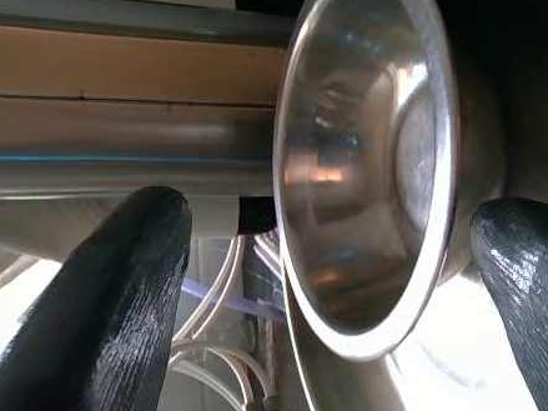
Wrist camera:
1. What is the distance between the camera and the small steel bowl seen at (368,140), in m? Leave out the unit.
0.165
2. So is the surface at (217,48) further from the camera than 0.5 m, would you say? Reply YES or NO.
NO.
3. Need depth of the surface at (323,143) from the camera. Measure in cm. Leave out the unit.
17.1
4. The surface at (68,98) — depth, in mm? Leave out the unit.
261
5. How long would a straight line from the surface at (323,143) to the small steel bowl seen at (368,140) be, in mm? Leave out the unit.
16
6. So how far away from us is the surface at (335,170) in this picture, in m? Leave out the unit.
0.171
